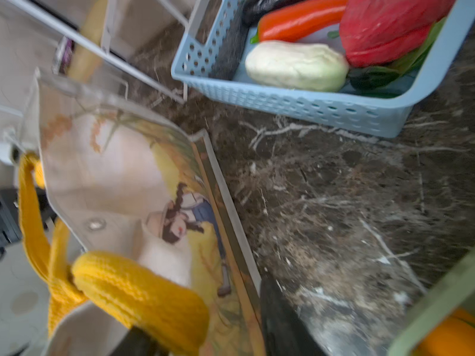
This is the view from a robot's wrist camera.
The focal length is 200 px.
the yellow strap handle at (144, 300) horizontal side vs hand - Left
